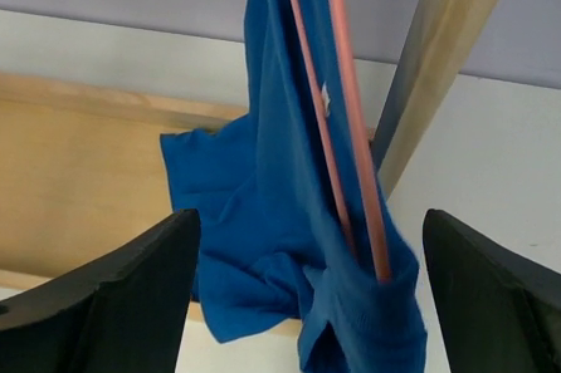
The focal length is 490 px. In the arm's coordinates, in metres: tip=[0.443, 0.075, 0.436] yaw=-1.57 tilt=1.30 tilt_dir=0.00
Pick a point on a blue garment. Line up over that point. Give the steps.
Blue garment: pixel (276, 260)
Going straight down, the gripper lands at: (305, 334)
Error right in the picture ≈ -0.032 m
Error up in the picture ≈ 0.071 m
Picture right, in the arm's axes = (cos(yaw), sin(yaw)) = (cos(-1.57), sin(-1.57)) = (0.001, -1.000)
Picture up, in the arm's axes = (-sin(yaw), cos(yaw)) = (1.000, 0.001)
Move = error right * picture right + error up * picture up = -0.032 * (0.001, -1.000) + 0.071 * (1.000, 0.001) = (0.071, 0.032) m
New position = tip + move = (0.443, 0.075) + (0.071, 0.032) = (0.514, 0.107) m
Length of the move = sqrt(0.071^2 + 0.032^2) = 0.078 m
Lined up before the move (within 0.02 m)? 0.078 >= 0.02, so no
